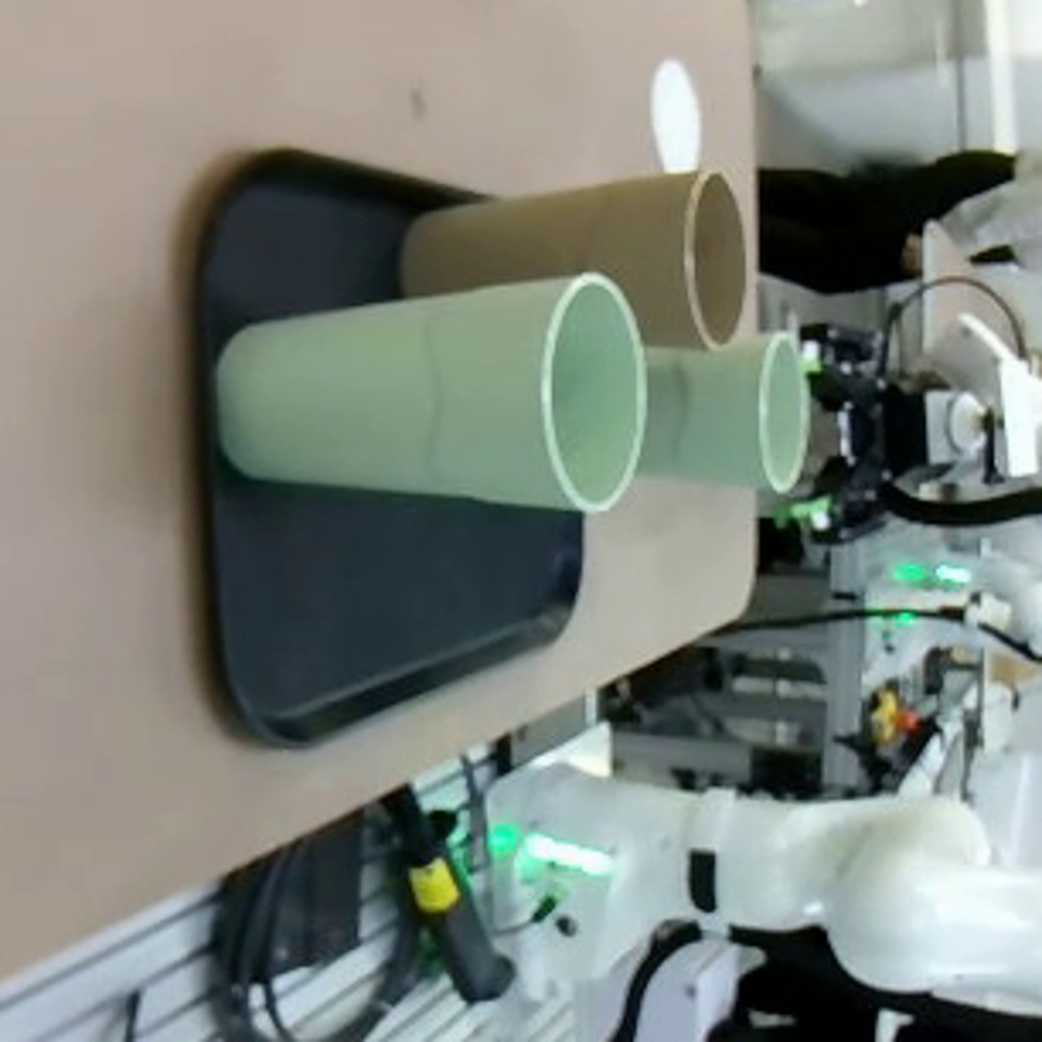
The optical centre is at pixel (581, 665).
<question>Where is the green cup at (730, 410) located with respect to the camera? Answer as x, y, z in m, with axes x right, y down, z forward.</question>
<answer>(0.077, -0.134, 0.628)</answer>
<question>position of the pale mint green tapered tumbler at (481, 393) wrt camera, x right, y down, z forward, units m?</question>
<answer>(-0.034, -0.095, 0.418)</answer>
